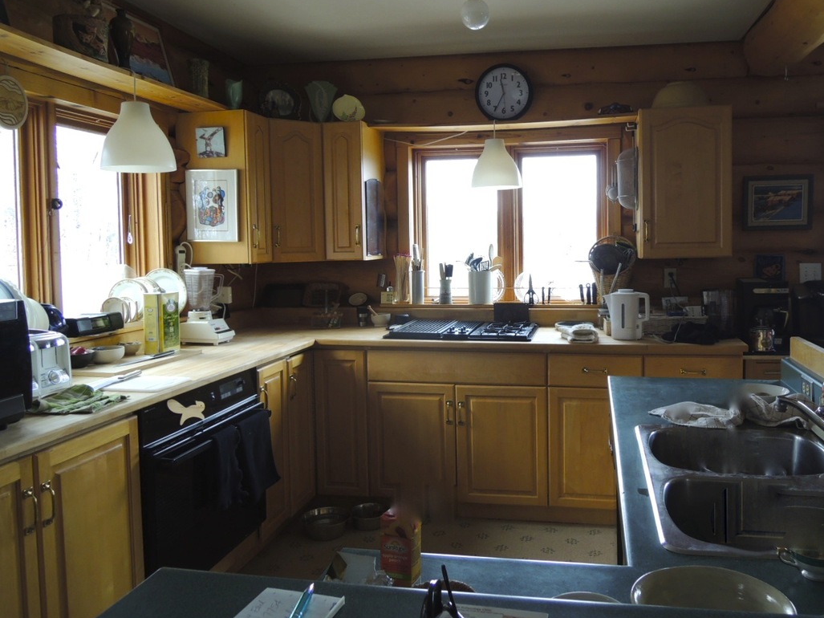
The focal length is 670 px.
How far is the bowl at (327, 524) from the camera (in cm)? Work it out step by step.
Edge pixels: (301, 524), (346, 524)
Real span ≈ 22.2 cm
Span in pixels = 346 - 301 = 45 px
Distance = focal length · real span / span in pixels = 670 · 22.2 / 45 = 330.5 cm
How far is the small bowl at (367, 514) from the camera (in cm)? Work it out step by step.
Edge pixels: (351, 511), (385, 511)
Real span ≈ 17.4 cm
Span in pixels = 385 - 351 = 34 px
Distance = focal length · real span / span in pixels = 670 · 17.4 / 34 = 342.9 cm
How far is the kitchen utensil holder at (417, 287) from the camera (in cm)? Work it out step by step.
Edge pixels: (417, 269), (417, 304)
Real span ≈ 20.9 cm
Span in pixels = 304 - 269 = 35 px
Distance = focal length · real span / span in pixels = 670 · 20.9 / 35 = 400.1 cm
